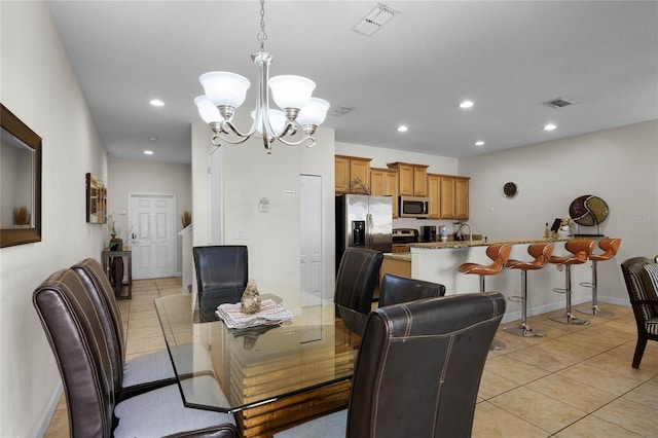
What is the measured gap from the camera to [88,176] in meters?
3.76

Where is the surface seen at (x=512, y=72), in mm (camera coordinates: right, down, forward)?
(1711, -1366, 3209)

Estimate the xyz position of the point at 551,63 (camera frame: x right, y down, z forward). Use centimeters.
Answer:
(195, -137, 302)

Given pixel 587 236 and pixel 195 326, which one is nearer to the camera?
pixel 195 326

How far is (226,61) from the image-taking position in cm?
295

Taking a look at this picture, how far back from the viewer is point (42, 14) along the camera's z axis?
2.09m

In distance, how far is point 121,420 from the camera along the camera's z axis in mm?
1312

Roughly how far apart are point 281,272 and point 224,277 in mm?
1468

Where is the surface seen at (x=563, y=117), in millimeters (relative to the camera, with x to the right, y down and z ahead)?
(3154, -1360, 4621)

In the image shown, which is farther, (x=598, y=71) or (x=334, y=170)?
(x=334, y=170)

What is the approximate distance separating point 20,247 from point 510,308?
15.3ft

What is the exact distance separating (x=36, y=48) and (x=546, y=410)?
12.7 ft

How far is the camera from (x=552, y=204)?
5922 millimetres

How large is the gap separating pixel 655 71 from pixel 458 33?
7.36 feet

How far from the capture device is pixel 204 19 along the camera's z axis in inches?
92.3

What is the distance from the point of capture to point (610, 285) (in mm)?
5270

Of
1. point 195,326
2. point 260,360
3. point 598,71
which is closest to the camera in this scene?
point 260,360

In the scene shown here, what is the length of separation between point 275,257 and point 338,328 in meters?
2.60

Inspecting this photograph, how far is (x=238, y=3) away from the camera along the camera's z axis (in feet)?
7.16

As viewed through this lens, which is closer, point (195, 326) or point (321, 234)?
point (195, 326)

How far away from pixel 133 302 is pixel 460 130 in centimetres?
572

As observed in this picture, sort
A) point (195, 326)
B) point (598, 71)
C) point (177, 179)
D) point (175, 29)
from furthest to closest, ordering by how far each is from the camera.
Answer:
point (177, 179), point (598, 71), point (175, 29), point (195, 326)

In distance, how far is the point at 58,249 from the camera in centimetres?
245
